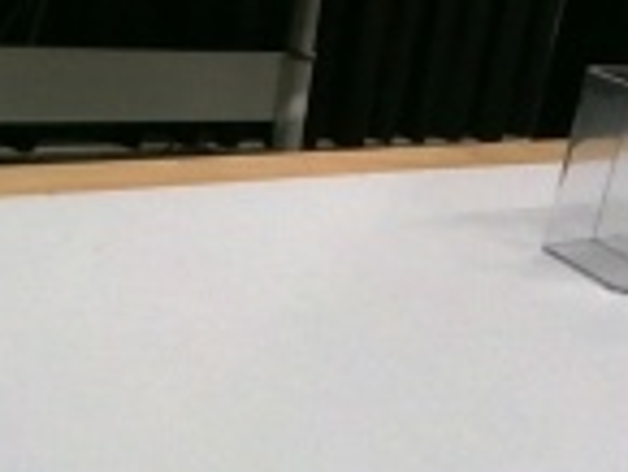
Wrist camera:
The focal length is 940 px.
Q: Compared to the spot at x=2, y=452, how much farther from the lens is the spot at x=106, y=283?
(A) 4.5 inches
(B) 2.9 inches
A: A
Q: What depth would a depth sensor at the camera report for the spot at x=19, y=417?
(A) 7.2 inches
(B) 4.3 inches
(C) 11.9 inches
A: C
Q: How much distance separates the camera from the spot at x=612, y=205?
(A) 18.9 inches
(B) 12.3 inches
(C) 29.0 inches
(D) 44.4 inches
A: A
